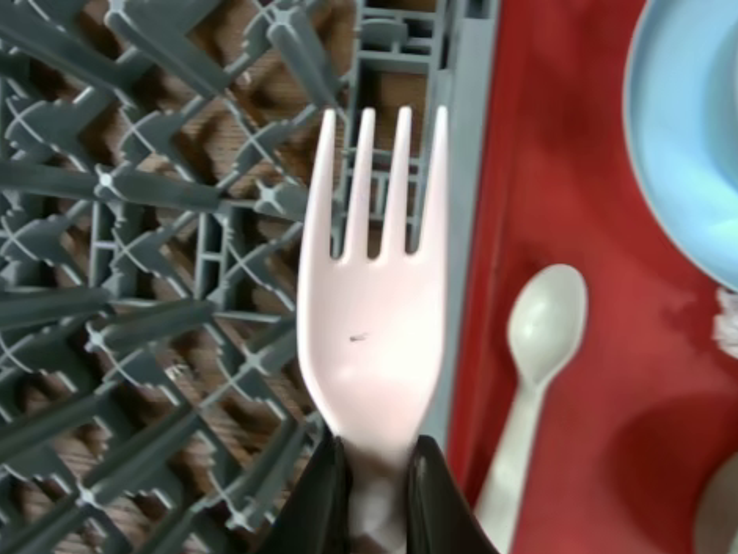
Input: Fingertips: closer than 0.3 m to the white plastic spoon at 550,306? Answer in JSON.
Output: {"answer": true}
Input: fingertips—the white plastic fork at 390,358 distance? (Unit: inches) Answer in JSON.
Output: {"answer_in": 0.8}
